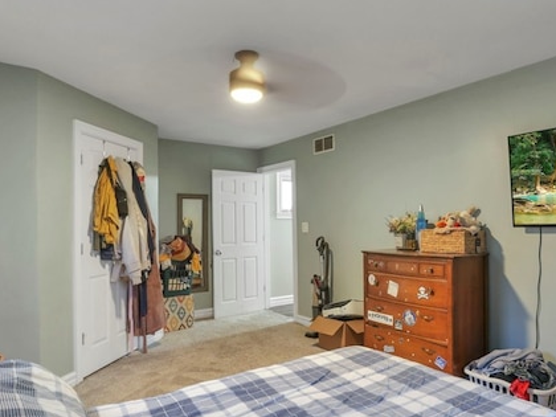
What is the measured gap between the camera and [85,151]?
3706 millimetres

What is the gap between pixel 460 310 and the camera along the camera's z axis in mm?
2724

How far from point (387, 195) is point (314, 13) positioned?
2158mm

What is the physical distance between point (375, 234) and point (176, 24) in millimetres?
2674

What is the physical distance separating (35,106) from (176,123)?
65.9 inches

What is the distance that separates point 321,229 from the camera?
4.88 m

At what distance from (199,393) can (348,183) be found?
3122 mm

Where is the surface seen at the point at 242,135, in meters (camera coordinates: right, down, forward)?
(-0.42, -0.93, 5.22)

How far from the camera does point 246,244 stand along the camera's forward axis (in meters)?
5.92

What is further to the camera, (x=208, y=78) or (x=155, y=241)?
(x=155, y=241)

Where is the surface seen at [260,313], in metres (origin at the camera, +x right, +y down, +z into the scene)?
(-0.23, 1.52, 5.84)

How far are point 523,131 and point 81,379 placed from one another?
403 centimetres

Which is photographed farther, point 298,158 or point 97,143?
point 298,158

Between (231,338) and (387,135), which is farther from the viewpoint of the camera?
(231,338)

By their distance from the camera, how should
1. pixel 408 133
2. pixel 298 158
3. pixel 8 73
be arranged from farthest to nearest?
1. pixel 298 158
2. pixel 408 133
3. pixel 8 73

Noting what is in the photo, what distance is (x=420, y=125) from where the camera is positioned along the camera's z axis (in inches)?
139

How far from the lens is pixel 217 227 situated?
573cm

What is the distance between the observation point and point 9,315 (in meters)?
3.05

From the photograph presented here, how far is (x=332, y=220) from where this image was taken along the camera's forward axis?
15.4 ft

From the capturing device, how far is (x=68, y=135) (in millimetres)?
3490

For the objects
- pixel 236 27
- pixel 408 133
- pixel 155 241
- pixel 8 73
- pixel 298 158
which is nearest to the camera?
pixel 236 27

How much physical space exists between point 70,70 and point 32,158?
69 cm

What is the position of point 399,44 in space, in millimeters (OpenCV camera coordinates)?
(778, -1044, 2474)
